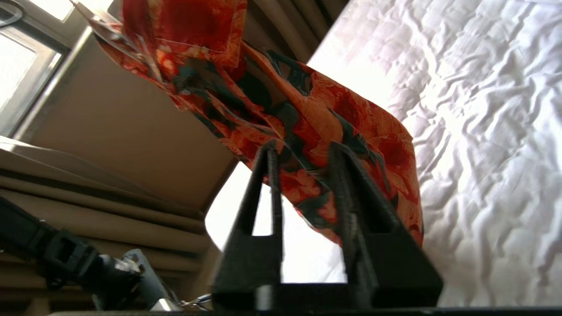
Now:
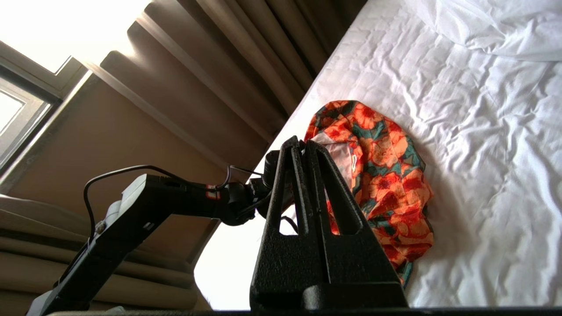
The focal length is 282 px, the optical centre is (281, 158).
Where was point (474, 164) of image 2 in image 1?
[490, 126]
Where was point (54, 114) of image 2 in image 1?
[64, 64]
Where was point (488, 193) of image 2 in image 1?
[500, 157]
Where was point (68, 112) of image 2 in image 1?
[78, 62]
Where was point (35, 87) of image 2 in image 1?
[44, 36]
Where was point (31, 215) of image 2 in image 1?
[53, 163]
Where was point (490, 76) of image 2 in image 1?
[524, 28]
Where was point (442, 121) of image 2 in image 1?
[462, 79]
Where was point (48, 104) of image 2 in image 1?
[58, 54]
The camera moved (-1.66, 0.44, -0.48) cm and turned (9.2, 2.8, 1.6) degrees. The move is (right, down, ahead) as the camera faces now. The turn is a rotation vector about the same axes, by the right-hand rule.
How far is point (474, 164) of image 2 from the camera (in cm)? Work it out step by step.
Match in image 1: (490, 126)
Lens distortion: small
Corrected for the turn = (490, 126) rotated by (-9.2, -2.8, -1.6) degrees = (468, 166)
Shift in x = 468 − 474 = -6 px, too small to triangulate
Depth ≈ 65.6 cm
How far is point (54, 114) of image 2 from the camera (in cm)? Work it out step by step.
Match in image 1: (64, 64)
Lens distortion: small
Corrected for the turn = (64, 64) rotated by (-9.2, -2.8, -1.6) degrees = (48, 116)
Shift in x = 48 − 54 = -6 px, too small to triangulate
Depth ≈ 129.5 cm
